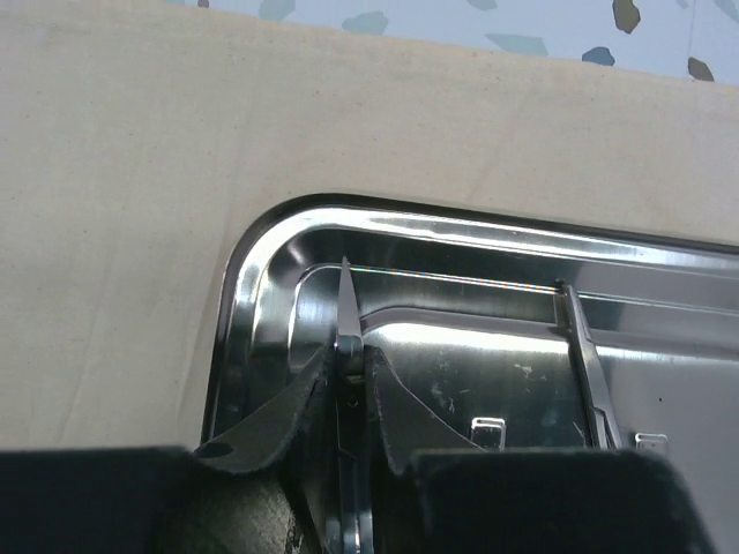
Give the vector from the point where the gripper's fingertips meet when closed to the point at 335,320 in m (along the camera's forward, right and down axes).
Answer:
(0.004, -0.006, -0.011)

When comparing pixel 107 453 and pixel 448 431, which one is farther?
pixel 448 431

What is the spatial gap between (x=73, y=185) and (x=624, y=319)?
0.194 m

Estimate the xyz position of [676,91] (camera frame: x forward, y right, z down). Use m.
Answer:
(0.171, 0.115, -0.073)

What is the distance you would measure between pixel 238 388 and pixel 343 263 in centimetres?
5.4

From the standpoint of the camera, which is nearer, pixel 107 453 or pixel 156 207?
pixel 107 453

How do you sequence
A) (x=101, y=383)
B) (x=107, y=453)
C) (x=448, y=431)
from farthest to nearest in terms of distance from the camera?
(x=101, y=383)
(x=448, y=431)
(x=107, y=453)

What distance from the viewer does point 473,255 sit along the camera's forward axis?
152mm

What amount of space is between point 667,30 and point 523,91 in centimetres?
6.9

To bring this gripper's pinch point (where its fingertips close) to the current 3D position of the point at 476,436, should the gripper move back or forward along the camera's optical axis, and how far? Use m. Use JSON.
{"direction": "back", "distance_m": 0.073}

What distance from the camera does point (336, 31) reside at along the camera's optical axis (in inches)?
6.46

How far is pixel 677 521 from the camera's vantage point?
30mm

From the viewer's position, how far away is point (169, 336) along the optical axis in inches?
5.83

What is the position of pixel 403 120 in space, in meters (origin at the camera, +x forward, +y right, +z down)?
(0.162, 0.010, -0.058)

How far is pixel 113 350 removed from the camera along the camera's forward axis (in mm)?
146

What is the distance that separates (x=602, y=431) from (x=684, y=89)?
5.26 inches

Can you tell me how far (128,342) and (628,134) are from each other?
7.61 inches

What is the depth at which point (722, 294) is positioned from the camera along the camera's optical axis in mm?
156

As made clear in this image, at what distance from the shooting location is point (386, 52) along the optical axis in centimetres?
16.4

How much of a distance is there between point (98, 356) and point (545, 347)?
0.149 meters

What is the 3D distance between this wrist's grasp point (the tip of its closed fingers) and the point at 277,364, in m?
0.025

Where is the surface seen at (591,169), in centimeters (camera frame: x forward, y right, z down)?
(16.6, 8.0, -4.1)

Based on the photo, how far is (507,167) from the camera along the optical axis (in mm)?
163

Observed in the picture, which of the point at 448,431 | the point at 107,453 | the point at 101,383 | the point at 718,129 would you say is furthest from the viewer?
the point at 718,129

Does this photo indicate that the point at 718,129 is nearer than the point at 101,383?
No

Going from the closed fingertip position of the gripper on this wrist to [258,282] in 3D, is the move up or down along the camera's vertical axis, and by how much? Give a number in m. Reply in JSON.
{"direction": "up", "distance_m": 0.024}

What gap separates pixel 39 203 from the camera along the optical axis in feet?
0.488
